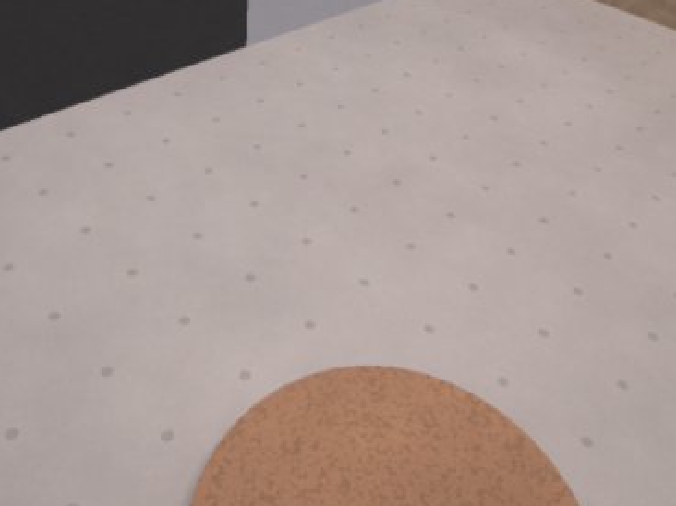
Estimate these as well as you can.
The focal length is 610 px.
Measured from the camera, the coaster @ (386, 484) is 15 centimeters away.
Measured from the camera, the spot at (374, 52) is 34 centimeters away.
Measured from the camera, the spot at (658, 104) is 34 centimeters away.
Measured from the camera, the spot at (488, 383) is 19 centimeters away.
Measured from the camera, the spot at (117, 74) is 62 centimeters away.
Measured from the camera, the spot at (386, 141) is 28 centimeters away.
